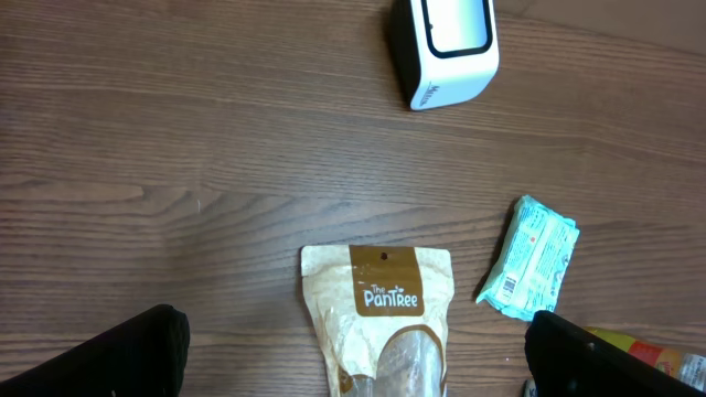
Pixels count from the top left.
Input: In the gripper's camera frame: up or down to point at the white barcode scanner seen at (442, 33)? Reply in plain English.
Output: In the camera picture, the vertical way to aim at the white barcode scanner seen at (442, 33) is up.
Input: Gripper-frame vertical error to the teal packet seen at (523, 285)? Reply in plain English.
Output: In the gripper's frame, the vertical correction needed to align with the teal packet seen at (523, 285) is 163 mm down.
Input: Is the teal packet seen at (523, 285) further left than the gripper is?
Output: No
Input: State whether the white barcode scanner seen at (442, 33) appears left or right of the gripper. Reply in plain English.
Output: To center on the white barcode scanner seen at (442, 33), the arm must translate right.
